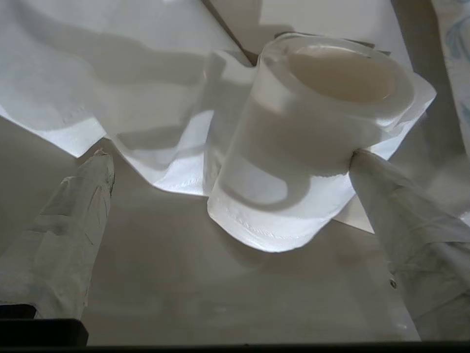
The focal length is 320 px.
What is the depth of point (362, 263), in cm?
23.0
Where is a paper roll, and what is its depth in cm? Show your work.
Pixel: (293, 183)
Endpoints: (230, 233), (367, 47)
Size in pixels = sqrt((367 - 230)^2 + (233 - 47)^2) = 231 px
Physical size: about 9.3 cm
Distance = focal length * physical size / size in pixels = 320 * 9.3 / 231 = 12.9 cm
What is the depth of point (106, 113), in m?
0.16
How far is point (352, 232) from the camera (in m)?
0.24
